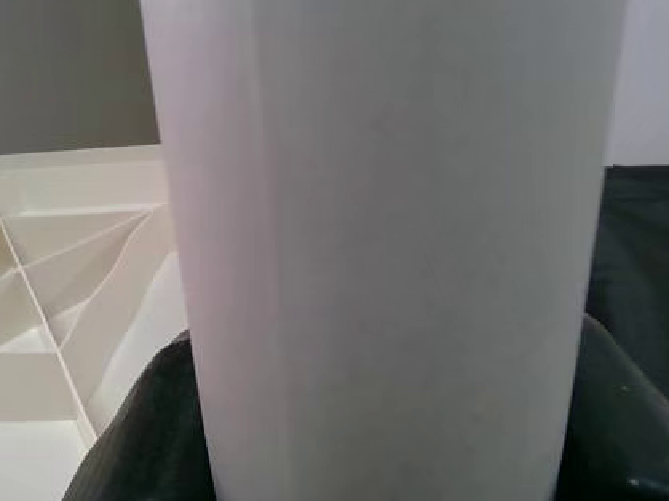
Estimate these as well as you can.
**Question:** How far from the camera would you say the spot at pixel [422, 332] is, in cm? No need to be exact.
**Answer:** 5

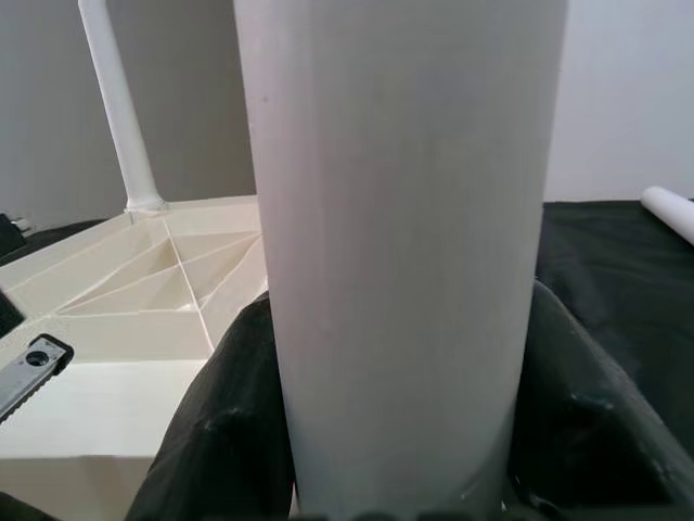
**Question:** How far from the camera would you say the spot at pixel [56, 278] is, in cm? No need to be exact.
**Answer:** 34

